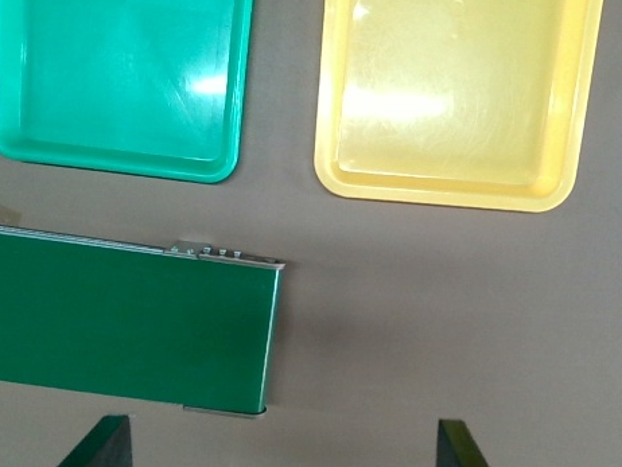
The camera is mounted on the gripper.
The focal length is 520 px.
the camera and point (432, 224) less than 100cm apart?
yes
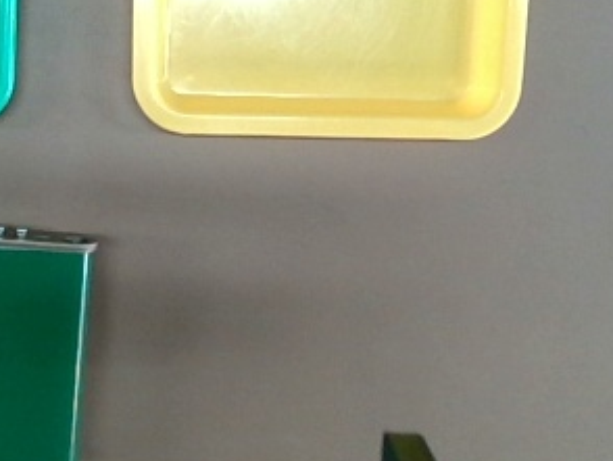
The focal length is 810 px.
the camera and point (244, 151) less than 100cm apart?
yes
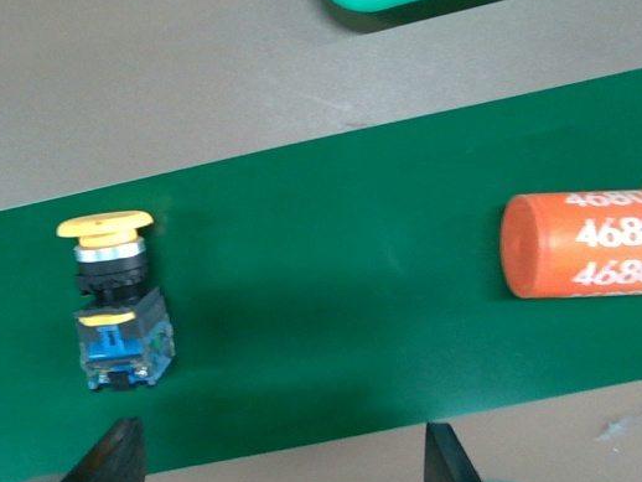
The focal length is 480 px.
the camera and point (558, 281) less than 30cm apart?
yes
